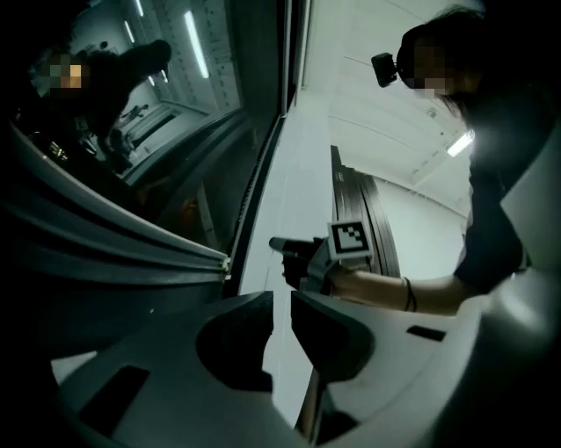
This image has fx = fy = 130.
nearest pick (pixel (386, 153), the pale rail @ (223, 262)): The pale rail @ (223, 262)
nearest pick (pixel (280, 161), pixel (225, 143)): Pixel (225, 143)
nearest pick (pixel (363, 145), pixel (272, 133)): Pixel (272, 133)
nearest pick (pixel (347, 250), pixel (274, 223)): Pixel (347, 250)
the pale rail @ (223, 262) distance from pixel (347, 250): 26.3 centimetres
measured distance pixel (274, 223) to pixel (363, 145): 180.6 centimetres
